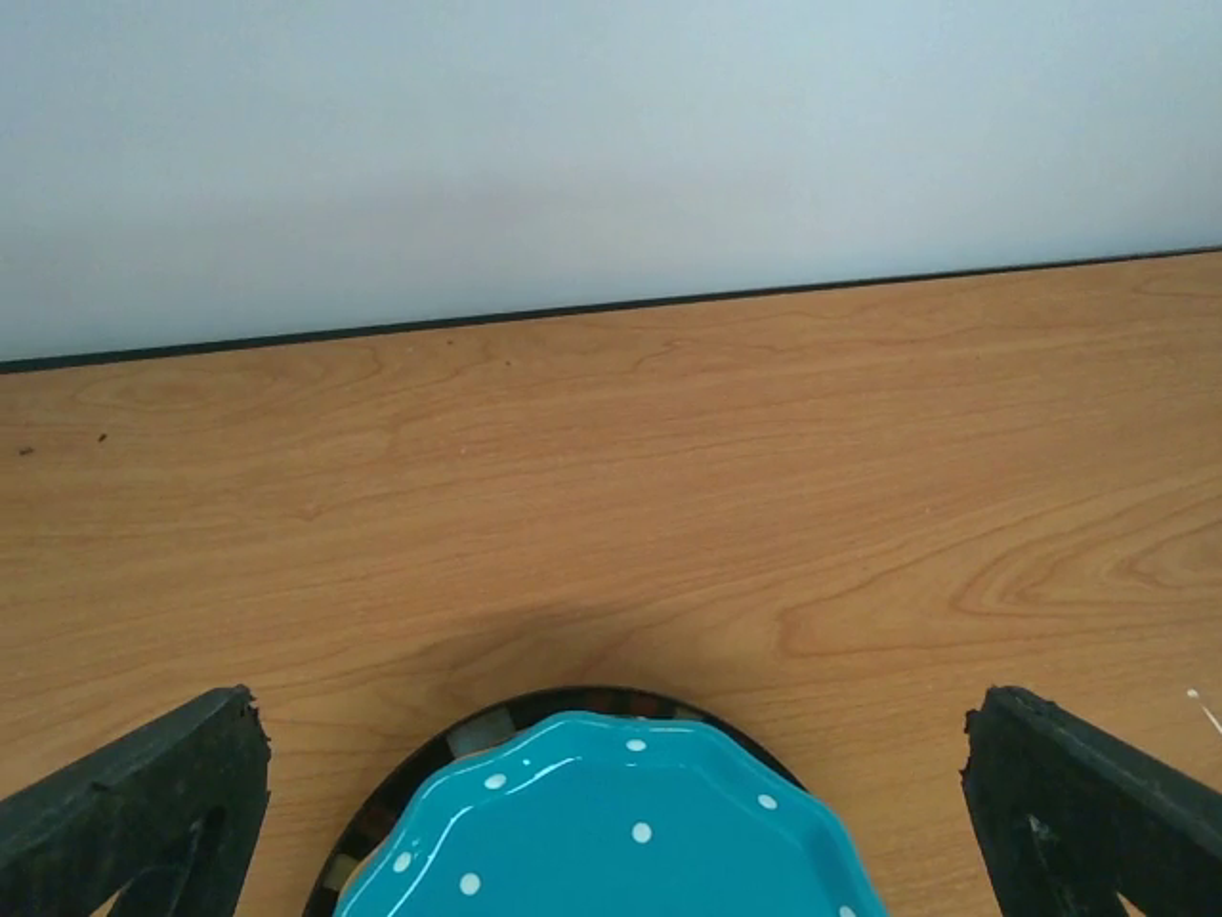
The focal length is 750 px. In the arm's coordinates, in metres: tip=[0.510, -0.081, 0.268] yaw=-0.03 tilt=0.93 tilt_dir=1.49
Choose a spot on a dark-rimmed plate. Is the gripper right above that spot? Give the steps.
Dark-rimmed plate: pixel (468, 742)
Spot straight below the gripper: (577, 816)
Gap right in the picture ≈ -0.044 m
Gap up in the picture ≈ 0.028 m
Picture right, in the arm's axes = (cos(yaw), sin(yaw)) = (cos(-0.03), sin(-0.03)) = (1.000, -0.030)
Picture up, in the arm's axes = (-sin(yaw), cos(yaw)) = (0.030, 1.000)
Move = gap right × picture right + gap up × picture up = -0.044 × (1.000, -0.030) + 0.028 × (0.030, 1.000) = (-0.043, 0.029) m
Goal = tip + move = (0.510, -0.081) + (-0.043, 0.029) = (0.467, -0.052) m
Length of the move = √((-0.043)² + 0.029²) = 0.052 m
Lined up (within 0.02 m)? 0.052 ≥ 0.02, so no
